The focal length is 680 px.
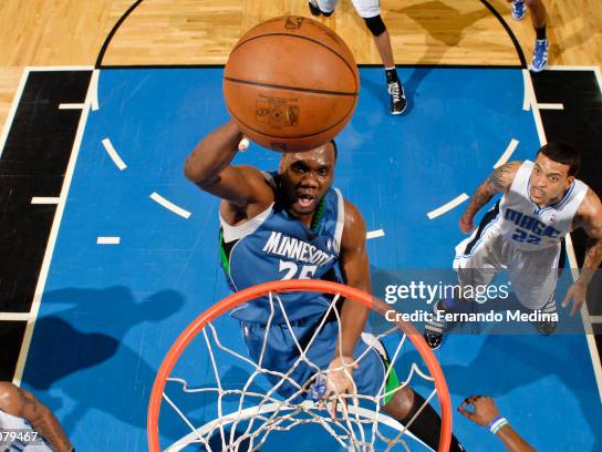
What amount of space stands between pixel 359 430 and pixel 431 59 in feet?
11.9

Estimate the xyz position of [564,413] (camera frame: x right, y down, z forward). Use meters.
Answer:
(1.65, 1.17, 4.23)

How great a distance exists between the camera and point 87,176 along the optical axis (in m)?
5.39

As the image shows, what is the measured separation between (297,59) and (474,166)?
296 centimetres

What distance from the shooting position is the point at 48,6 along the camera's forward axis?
6760 mm

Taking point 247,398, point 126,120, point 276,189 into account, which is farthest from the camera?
point 126,120

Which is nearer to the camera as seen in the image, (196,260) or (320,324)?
(320,324)

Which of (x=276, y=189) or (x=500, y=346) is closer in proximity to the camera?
(x=276, y=189)

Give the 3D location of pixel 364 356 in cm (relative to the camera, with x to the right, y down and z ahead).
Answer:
(34, 70, 367)

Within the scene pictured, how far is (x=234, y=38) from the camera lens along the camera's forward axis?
20.8ft

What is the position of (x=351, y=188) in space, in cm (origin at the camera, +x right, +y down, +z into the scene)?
(39, -29, 524)

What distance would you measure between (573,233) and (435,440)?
2.06 m

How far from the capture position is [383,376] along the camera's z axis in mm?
3716

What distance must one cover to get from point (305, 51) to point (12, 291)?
10.2 ft

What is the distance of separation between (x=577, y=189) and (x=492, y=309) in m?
1.23

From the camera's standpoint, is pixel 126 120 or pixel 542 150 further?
pixel 126 120

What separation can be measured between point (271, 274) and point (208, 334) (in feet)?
4.17

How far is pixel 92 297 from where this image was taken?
474 centimetres

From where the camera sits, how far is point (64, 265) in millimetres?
4908

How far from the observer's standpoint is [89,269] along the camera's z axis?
4.88 meters

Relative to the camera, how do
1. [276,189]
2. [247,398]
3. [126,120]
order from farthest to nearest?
[126,120] > [247,398] > [276,189]

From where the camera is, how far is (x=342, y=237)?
135 inches

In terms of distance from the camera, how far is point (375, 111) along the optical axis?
573 centimetres
